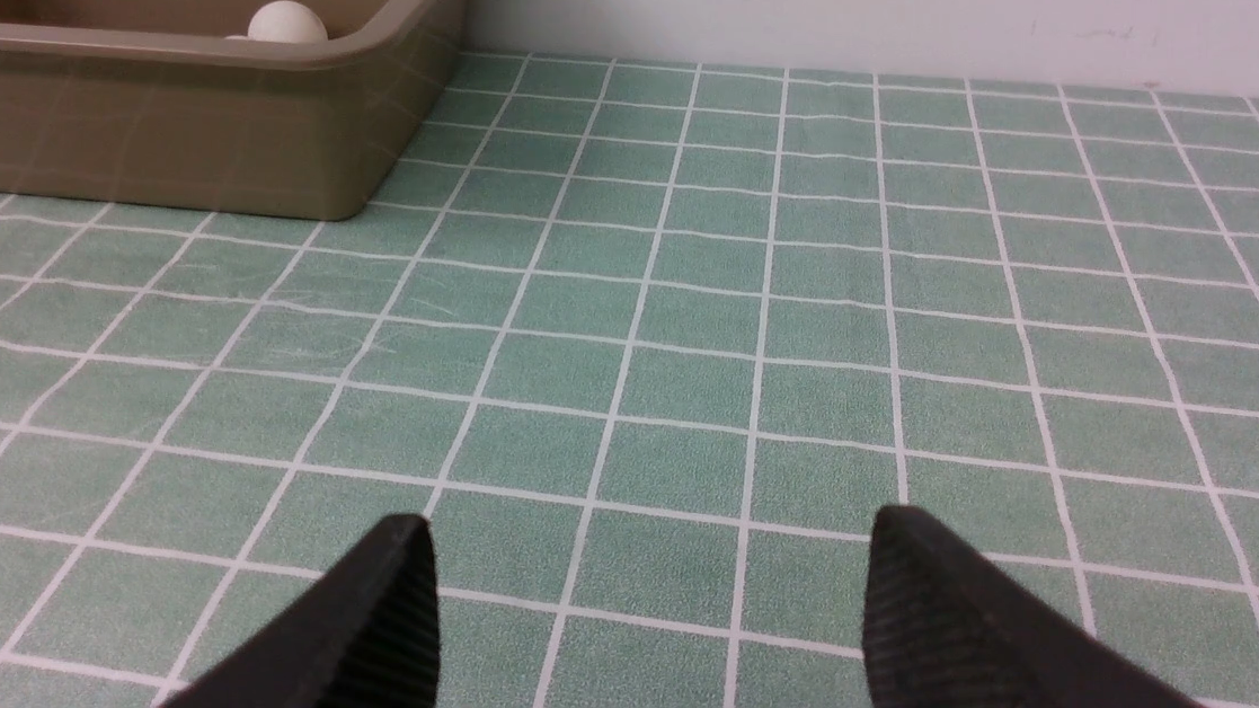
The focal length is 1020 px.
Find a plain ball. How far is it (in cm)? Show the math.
Location: (285, 21)
Edge pixels: (250, 21), (321, 21)
Apparent span = 321 − 250 = 71 px
Physical span ≈ 3.5 cm
Depth = focal length × physical span / apparent span = 1020 × 3.5 / 71 = 50.3 cm
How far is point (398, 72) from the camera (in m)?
0.439
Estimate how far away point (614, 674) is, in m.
0.270
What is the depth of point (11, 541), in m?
0.304
